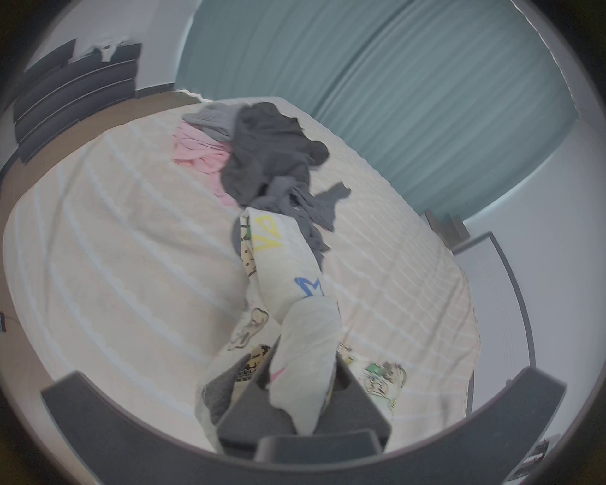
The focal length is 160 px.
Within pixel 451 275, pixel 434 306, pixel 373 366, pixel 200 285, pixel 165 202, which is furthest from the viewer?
pixel 451 275

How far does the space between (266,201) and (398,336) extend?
18.71 inches

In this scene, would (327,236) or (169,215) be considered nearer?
(169,215)

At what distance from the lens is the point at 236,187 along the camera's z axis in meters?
0.304

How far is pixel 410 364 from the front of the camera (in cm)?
34.6

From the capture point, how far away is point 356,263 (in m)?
0.427

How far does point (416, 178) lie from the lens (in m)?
1.212

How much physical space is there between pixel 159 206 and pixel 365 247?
52.4cm

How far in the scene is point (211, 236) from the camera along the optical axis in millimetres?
264

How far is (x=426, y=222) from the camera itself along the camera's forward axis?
4.522 ft

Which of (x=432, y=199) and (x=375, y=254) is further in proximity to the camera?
(x=432, y=199)

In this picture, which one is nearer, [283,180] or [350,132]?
[283,180]

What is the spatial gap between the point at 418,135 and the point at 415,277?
113.4 cm

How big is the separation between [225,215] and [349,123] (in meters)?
1.299

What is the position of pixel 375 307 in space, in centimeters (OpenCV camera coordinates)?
(18.8, 16.8, 38.3)

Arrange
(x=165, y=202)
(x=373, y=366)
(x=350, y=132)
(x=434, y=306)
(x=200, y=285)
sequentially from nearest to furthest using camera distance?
(x=200, y=285)
(x=165, y=202)
(x=373, y=366)
(x=434, y=306)
(x=350, y=132)

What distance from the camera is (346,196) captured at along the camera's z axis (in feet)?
1.885

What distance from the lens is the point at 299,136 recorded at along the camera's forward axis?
396 mm

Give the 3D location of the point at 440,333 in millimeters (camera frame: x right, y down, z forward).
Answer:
(571, 377, 496)

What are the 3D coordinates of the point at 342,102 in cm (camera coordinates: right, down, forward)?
(30.1, -106.1, 98.7)

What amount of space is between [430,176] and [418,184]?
0.138 metres

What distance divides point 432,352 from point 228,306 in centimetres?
67.8

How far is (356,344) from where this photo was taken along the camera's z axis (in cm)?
30.4
